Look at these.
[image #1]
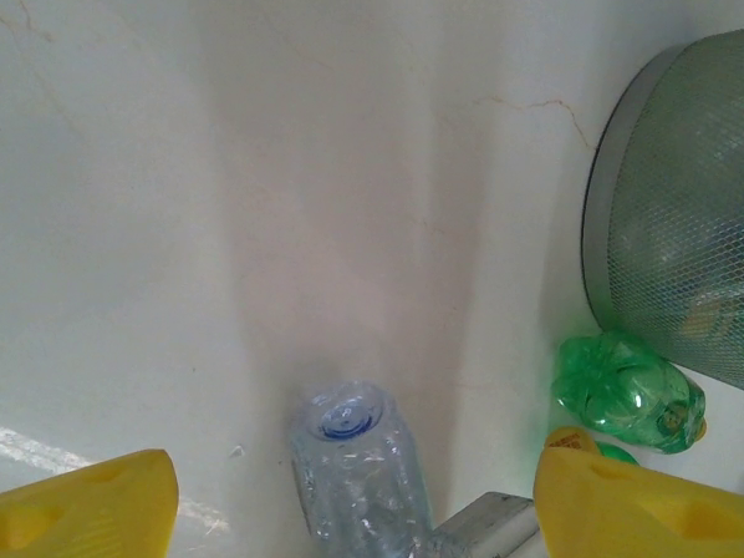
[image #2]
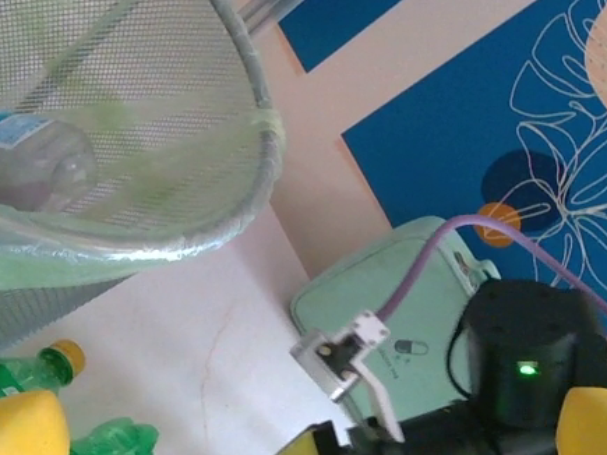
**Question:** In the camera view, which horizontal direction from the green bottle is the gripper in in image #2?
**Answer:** right

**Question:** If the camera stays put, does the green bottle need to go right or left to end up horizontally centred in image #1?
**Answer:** left

